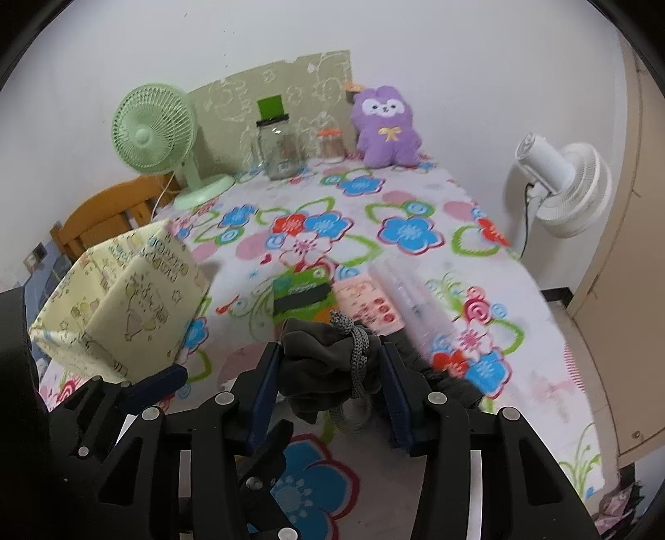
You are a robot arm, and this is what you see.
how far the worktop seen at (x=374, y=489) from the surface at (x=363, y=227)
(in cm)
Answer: 28.4cm
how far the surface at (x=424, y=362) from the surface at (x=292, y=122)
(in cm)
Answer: 62.7cm
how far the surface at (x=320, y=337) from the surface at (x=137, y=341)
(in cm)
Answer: 16.0cm
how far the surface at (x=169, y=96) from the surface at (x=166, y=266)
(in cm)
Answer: 38.8cm
